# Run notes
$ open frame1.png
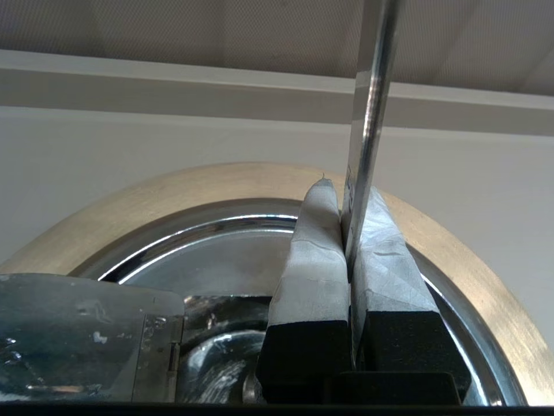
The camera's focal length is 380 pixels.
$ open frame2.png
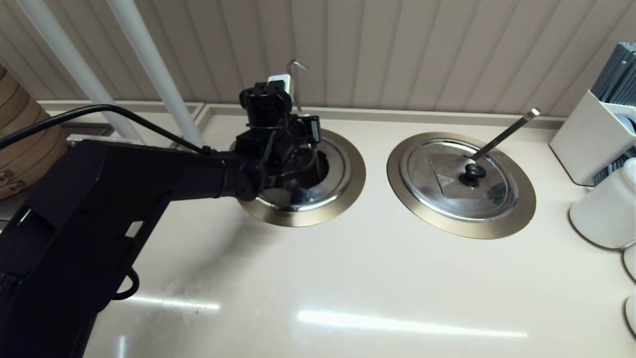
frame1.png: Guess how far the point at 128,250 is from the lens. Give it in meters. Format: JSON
{"value_m": 0.203}
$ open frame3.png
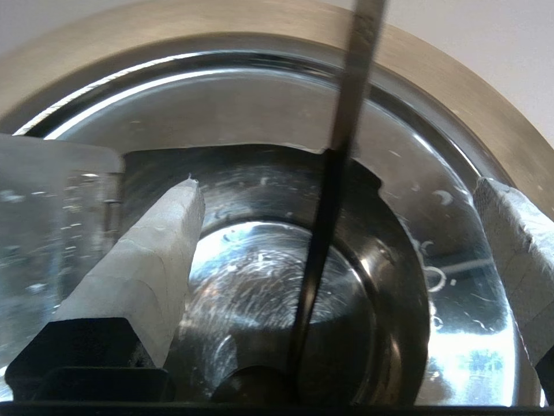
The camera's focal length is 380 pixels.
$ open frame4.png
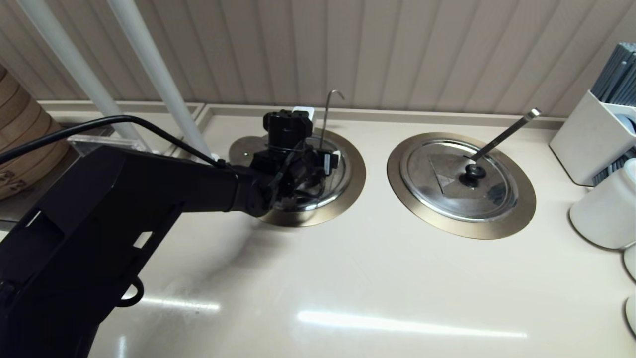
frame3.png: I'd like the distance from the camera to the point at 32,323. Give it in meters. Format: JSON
{"value_m": 0.126}
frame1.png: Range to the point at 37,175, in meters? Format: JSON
{"value_m": 0.229}
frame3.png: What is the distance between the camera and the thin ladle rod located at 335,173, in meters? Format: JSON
{"value_m": 0.162}
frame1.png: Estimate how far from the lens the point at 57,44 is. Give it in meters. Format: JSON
{"value_m": 0.246}
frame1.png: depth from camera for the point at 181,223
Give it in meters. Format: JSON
{"value_m": 0.215}
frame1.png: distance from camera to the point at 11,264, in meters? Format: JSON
{"value_m": 0.192}
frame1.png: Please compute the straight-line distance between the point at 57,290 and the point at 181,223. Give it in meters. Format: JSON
{"value_m": 0.070}
